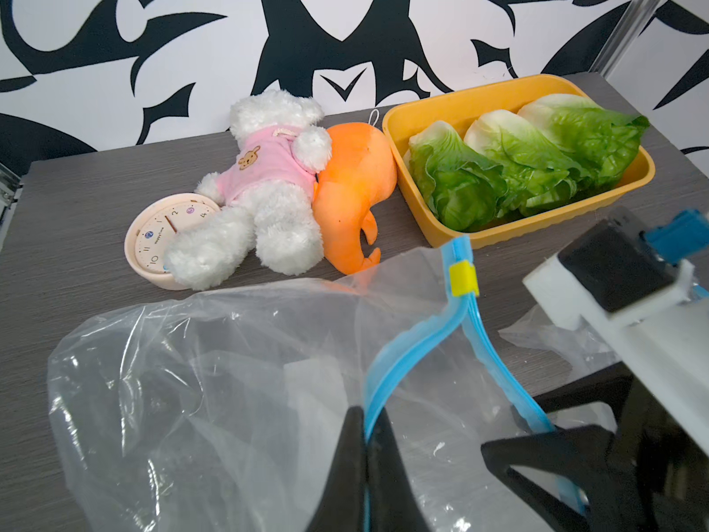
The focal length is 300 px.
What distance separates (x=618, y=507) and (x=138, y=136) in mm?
680

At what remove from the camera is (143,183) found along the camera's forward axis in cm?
47.7

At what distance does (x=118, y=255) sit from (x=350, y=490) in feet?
1.595

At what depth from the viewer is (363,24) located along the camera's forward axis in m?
0.466

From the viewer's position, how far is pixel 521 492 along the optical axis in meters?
0.162

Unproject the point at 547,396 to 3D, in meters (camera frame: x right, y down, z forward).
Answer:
(0.121, 0.076, 0.186)

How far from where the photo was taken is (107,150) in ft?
1.668

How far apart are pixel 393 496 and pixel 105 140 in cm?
65.5

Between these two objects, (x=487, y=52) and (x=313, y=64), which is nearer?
(x=313, y=64)

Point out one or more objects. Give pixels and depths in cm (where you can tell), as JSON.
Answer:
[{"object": "yellow tray", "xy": [526, 225], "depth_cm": 36.8}, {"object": "zipper bag", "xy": [203, 368]}]

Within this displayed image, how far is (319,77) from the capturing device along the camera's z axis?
0.514m

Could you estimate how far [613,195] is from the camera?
385 millimetres

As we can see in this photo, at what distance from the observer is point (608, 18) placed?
22.36 inches

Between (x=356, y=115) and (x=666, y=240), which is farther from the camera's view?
(x=356, y=115)

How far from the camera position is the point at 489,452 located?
17.4 centimetres

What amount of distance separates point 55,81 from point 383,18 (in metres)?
0.489

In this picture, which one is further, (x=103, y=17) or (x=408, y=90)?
(x=408, y=90)

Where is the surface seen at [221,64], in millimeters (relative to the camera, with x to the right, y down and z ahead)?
(-207, -295, 458)
